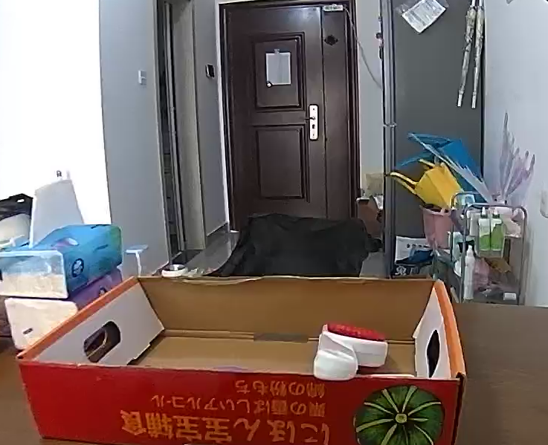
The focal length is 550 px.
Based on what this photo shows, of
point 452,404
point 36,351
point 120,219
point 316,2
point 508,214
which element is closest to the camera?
point 452,404

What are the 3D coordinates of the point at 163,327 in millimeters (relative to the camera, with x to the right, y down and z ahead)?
(-125, 114, 605)

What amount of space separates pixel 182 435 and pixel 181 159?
3.927m

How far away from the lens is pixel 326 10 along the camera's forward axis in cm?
463.3

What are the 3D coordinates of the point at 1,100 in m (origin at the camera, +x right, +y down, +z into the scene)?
(-1.544, -0.788, 2.892)

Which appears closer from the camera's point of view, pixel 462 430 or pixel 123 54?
pixel 462 430

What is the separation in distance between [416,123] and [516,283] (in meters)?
1.298

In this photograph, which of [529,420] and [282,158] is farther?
[282,158]

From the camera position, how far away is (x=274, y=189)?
5010 mm

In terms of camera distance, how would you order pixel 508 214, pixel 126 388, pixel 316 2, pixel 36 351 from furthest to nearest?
1. pixel 316 2
2. pixel 508 214
3. pixel 36 351
4. pixel 126 388

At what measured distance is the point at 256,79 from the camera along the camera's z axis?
4867 mm

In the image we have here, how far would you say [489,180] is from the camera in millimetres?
2732

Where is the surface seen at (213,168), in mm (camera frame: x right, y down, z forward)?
(-512, -476, 4743)

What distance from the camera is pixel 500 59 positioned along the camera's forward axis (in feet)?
8.246

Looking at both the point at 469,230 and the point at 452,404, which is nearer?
the point at 452,404

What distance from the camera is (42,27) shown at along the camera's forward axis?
2.777 metres

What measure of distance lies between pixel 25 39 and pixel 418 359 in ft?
9.917

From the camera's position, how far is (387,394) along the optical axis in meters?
0.329

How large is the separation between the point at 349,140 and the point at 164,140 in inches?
66.95

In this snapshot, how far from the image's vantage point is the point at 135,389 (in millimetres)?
366

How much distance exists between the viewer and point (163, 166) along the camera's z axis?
3.748 metres

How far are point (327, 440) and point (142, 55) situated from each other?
336.4 cm

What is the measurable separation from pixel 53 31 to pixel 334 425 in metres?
2.997
